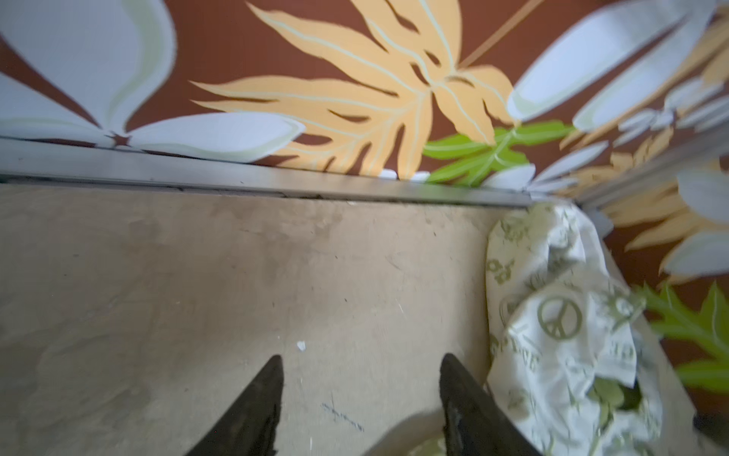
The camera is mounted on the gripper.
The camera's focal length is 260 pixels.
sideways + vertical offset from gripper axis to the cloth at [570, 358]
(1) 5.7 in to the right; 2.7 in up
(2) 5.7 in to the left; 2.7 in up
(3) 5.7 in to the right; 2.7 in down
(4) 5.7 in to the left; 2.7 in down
3

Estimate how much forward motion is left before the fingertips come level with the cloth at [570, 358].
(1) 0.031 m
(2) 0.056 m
2

